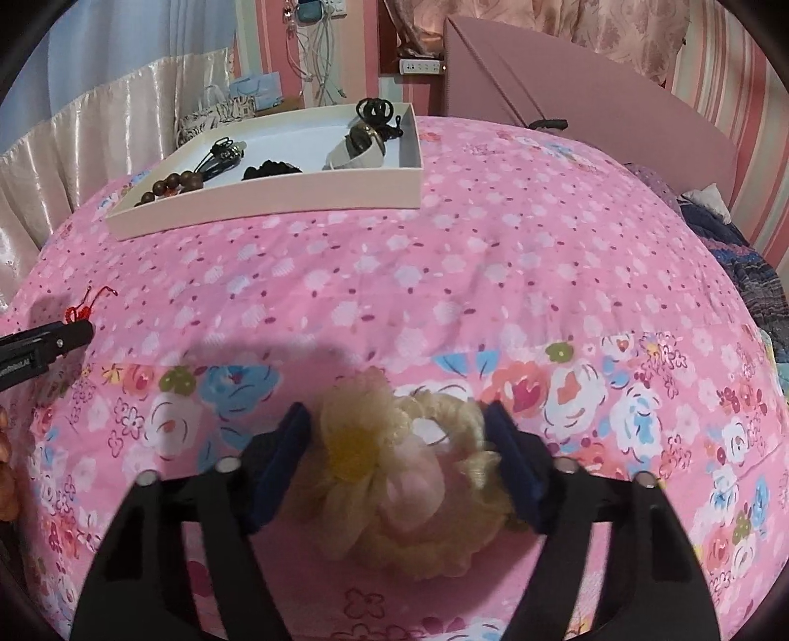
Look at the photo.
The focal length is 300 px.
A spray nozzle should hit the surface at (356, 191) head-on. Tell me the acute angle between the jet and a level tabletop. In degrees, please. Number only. 1
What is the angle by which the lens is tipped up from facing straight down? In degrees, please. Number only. 39
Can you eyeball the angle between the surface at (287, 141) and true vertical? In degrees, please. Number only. 87
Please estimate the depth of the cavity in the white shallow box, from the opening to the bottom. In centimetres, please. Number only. 2.8
